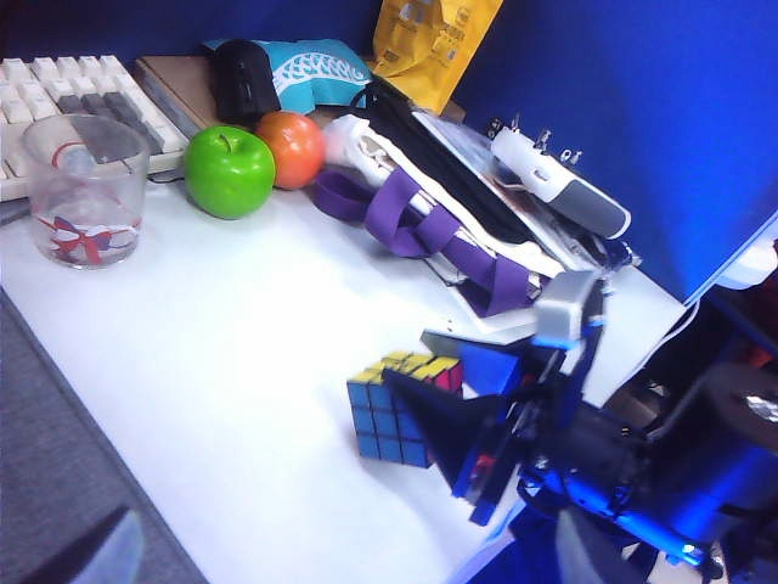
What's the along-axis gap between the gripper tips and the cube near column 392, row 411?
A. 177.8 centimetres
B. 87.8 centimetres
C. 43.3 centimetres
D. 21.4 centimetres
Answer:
D
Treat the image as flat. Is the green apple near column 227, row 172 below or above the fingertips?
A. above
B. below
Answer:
A
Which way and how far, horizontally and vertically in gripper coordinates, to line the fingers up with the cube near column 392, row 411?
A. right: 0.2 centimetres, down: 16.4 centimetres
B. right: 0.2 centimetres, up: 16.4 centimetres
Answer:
A
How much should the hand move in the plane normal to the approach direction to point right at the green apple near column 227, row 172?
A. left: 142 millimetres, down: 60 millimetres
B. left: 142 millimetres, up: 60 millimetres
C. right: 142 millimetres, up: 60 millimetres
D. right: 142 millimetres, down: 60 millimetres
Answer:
A
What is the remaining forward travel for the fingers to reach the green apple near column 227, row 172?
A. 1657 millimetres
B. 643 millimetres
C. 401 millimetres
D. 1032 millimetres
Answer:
C
